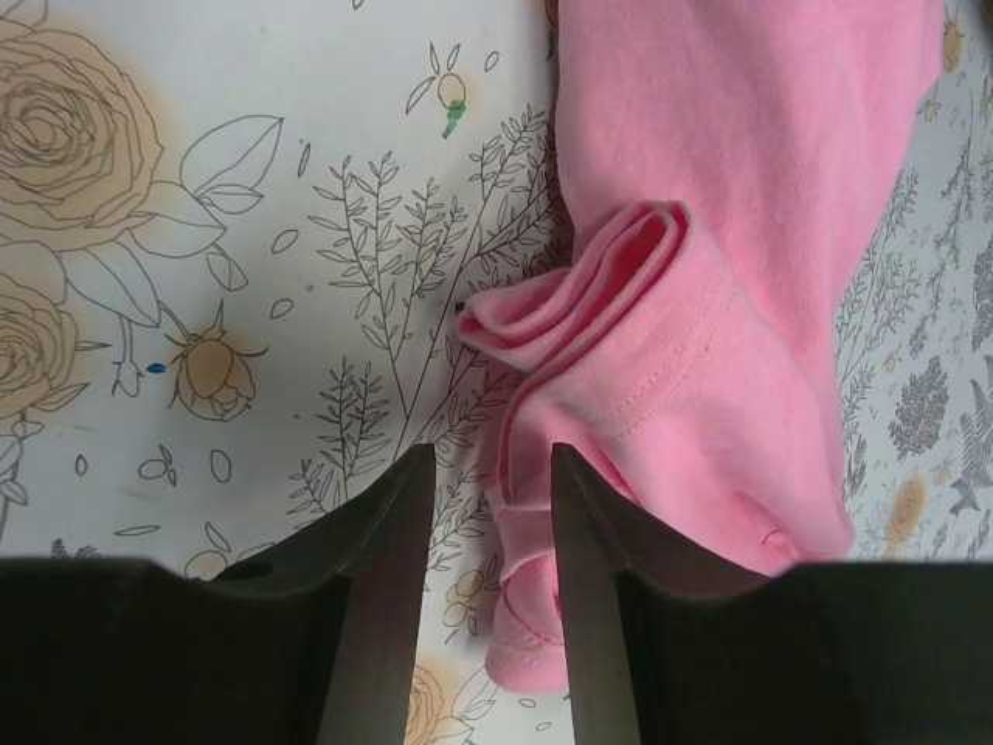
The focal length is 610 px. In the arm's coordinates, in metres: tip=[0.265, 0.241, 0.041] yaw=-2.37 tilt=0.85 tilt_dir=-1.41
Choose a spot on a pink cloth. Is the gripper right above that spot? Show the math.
Pink cloth: at (674, 356)
Going straight down, the gripper lands at: (439, 430)
Gap right in the image: about 0.030 m
Gap up in the image: about 0.027 m
Image right, in the arm's axes = (cos(yaw), sin(yaw)) = (cos(-2.37), sin(-2.37)) = (-0.717, -0.697)
Image up, in the arm's axes = (-sin(yaw), cos(yaw)) = (0.697, -0.717)
Move = gap right * image right + gap up * image up = 0.030 * (-0.717, -0.697) + 0.027 * (0.697, -0.717) = (-0.003, -0.040) m
Target = tip + move = (0.265, 0.241) + (-0.003, -0.040) = (0.262, 0.201) m
Length of the move = sqrt((-0.003)^2 + (-0.040)^2) = 0.040 m
Lined up (within 0.02 m)? 0.040 >= 0.02, so no
